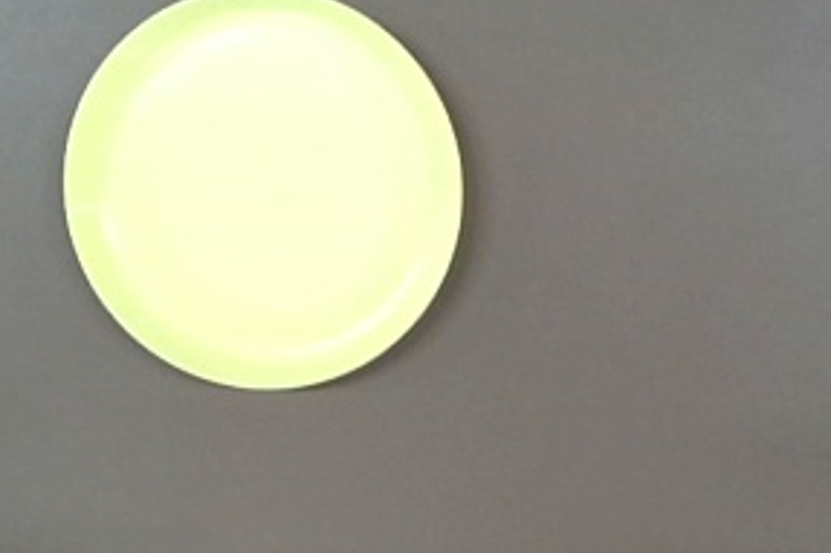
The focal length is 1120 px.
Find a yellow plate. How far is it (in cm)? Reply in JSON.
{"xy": [259, 160], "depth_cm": 52.7}
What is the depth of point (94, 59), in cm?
52.6
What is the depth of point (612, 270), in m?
0.537
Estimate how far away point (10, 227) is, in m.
0.541
